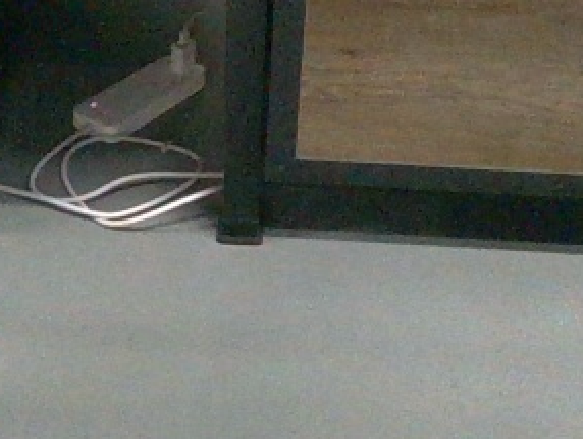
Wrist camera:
Q: distance between pixel <227, 205> and pixel <333, 129>? Answer in centimeters. Reply in plain English. That's roughly 14.8cm.
Tell me by how much pixel <147, 264> is farther from the camera than pixel <363, 11>. Answer in centimeters. Reply in plain English. Roughly 15.1cm.
Pixel <274, 19> vs pixel <255, 262>: is the first one nearer the camera? Return a boolean. True
